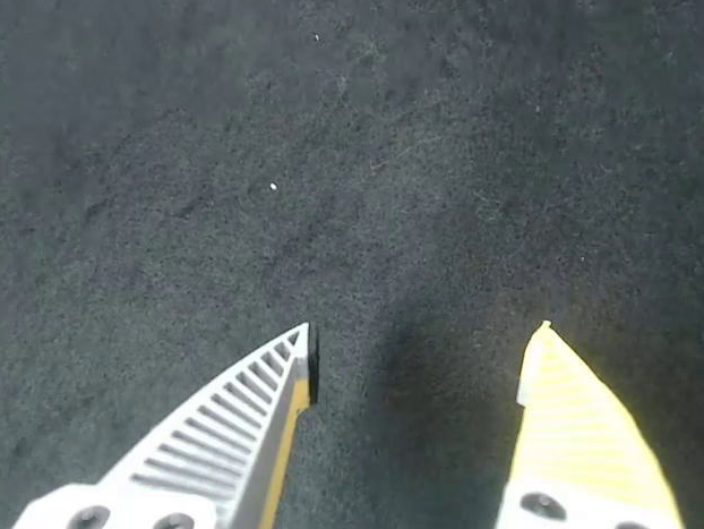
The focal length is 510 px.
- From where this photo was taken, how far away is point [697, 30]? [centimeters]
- 16.0 cm
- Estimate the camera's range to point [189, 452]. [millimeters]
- 86 mm
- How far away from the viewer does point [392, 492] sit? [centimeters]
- 14.5 cm
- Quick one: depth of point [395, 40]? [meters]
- 0.168 m
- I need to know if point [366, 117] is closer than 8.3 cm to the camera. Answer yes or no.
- no
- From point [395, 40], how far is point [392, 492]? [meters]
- 0.138 m
